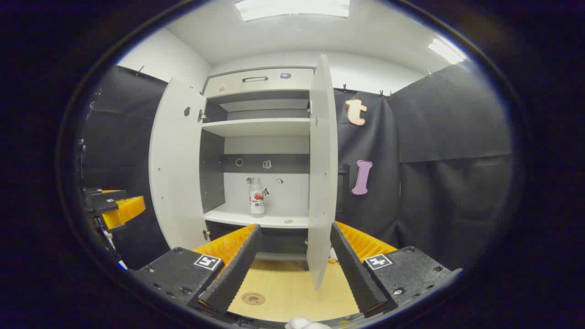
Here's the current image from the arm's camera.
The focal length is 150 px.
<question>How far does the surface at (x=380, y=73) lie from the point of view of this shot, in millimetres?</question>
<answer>1065 mm.</answer>
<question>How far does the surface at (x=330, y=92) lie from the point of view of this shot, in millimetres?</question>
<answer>282 mm.</answer>
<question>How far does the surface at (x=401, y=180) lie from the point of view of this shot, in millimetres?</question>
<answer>996 mm.</answer>
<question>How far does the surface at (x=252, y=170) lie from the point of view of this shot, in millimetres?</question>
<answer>797 mm.</answer>
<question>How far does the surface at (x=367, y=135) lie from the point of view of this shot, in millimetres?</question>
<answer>1065 mm.</answer>
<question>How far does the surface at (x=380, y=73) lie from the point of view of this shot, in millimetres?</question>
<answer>1065 mm.</answer>
